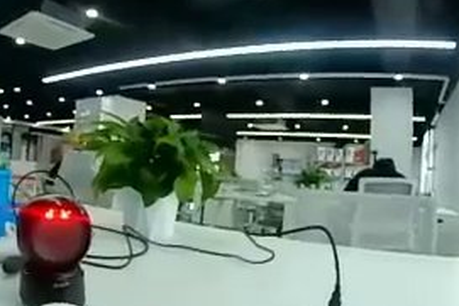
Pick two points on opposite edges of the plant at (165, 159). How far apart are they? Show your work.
Actual size ≈ 26.8 cm
Edge pixels: (99, 162), (213, 157)
Size in the image = √((213 − 99)² + (162 − 157)²) = 114 px
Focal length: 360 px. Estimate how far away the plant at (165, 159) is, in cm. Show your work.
Distance from the camera = focal length × actual size / size in the image = 360 × 26.8 / 114 = 84.6 cm
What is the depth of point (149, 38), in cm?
423.7
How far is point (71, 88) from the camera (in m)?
5.400
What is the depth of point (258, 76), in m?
4.902
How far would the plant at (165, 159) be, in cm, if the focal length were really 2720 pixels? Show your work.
Distance from the camera = focal length × actual size / size in the image = 2720 × 26.8 / 114 = 639.4 cm
